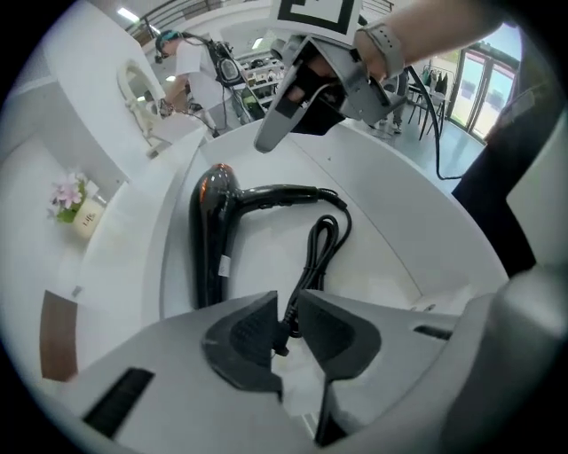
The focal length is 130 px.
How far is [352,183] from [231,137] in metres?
0.380

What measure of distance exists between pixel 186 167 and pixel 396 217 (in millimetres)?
311

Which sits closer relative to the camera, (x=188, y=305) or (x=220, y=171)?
(x=188, y=305)

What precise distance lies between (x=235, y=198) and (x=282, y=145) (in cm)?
27.7

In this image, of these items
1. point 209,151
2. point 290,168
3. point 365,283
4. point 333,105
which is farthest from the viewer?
point 209,151

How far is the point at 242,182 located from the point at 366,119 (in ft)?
0.926

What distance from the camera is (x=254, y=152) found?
0.388 m

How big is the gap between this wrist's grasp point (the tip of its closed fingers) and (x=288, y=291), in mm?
68

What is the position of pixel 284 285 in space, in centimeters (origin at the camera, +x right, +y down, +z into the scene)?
(0.0, 8.1, 17.4)

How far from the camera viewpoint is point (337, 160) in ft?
0.701

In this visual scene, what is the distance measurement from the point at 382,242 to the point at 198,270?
261 millimetres

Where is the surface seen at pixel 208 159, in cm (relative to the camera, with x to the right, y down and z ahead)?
(-25.4, -22.2, 38.3)

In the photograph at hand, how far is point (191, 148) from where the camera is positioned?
0.216 metres

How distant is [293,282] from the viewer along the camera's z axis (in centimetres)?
17.4

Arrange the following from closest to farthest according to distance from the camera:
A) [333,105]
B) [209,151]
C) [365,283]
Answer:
[333,105] → [365,283] → [209,151]

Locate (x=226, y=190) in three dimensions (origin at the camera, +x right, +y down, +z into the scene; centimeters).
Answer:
(-8.6, -5.3, 18.6)

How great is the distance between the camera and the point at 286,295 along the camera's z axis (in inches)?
6.53

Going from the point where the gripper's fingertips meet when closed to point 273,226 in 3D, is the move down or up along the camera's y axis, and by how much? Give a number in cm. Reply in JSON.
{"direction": "up", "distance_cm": 5.2}

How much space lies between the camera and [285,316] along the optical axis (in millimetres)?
144

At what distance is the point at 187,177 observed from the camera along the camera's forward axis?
0.243m

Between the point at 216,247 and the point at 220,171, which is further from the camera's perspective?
the point at 220,171

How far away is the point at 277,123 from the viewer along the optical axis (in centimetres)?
11.1

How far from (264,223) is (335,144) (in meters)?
0.185

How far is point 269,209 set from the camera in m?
0.247

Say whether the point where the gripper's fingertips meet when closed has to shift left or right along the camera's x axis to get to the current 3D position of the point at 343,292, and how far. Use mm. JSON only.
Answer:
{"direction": "right", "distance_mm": 69}

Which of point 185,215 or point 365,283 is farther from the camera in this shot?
point 185,215

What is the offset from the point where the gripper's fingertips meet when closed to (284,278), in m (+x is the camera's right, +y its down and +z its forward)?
(-0.008, 0.020, 0.068)
